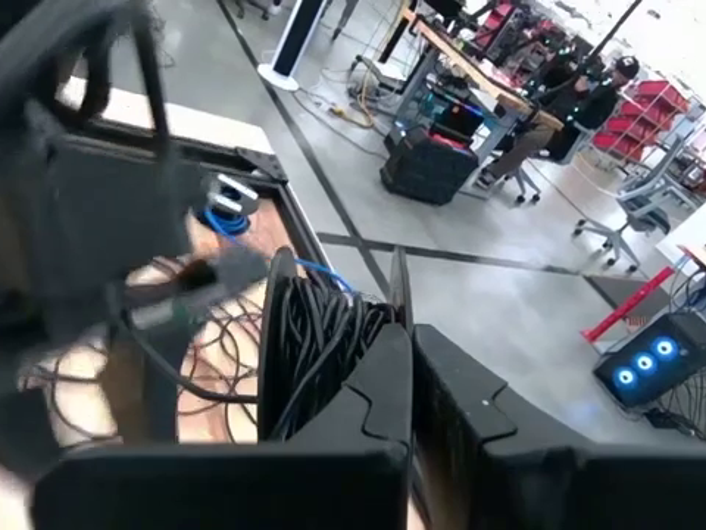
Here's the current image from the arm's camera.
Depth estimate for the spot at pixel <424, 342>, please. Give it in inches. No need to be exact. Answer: It's 3 inches away.
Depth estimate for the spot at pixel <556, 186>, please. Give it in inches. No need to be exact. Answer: It's 188 inches away.
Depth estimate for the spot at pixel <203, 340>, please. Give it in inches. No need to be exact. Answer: It's 16 inches away.
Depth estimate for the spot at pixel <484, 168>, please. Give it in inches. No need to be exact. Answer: It's 139 inches away.
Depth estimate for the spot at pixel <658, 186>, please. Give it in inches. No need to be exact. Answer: It's 151 inches away.
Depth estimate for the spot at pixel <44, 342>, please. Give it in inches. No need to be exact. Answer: It's 6 inches away.
